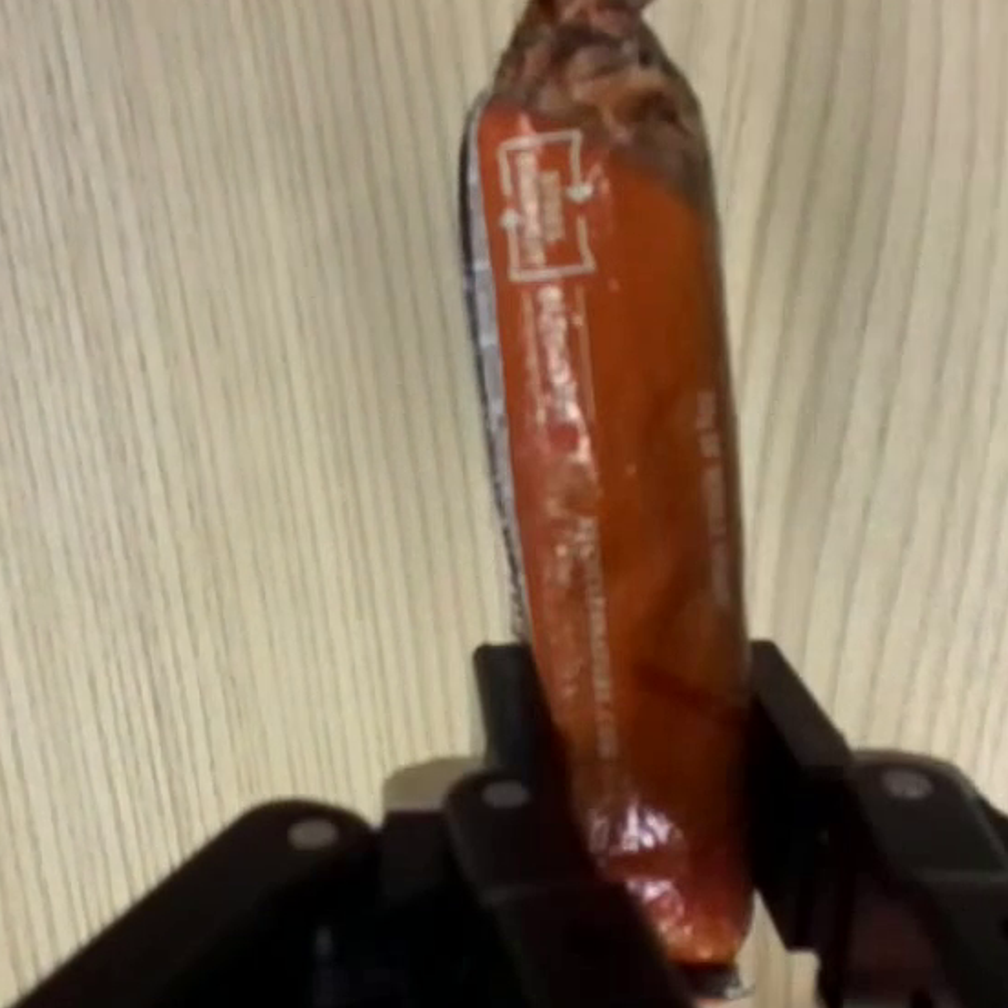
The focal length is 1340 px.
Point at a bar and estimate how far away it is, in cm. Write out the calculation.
Location: (621, 439)
Edge pixels: (495, 480), (736, 461)
Size in pixels = √((736 − 495)² + (480 − 461)²) = 242 px
Real size ≈ 2.6 cm
Distance = focal length × real size / size in pixels = 1340 × 2.6 / 242 = 14.4 cm
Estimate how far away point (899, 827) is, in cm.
11.8
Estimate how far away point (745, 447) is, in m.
0.261
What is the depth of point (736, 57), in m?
0.238
